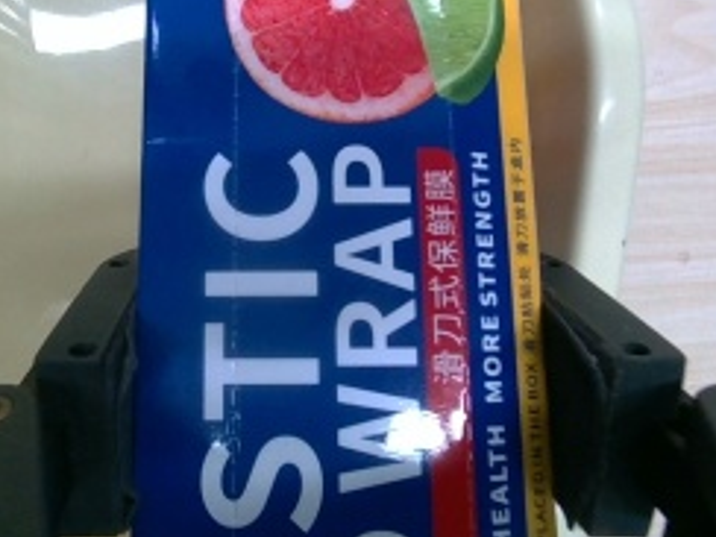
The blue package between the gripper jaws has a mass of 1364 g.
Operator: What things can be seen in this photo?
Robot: a plastic wrap box, black gripper jaws, a pale tray or basin, and a light wood-look surface
Operator: Determine whether the spot at pixel (344,104) is positioned farther from the camera than the spot at pixel (16,327).
Robot: No
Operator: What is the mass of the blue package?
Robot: The blue package has a mass of 1364 g.
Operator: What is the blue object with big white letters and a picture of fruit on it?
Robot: It is a box of plastic food wrap.
Operator: How far is the spot at pixel (265,535) from me, looking through this camera (inches)?
Robot: 3 inches
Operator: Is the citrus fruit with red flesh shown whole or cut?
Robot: cut open
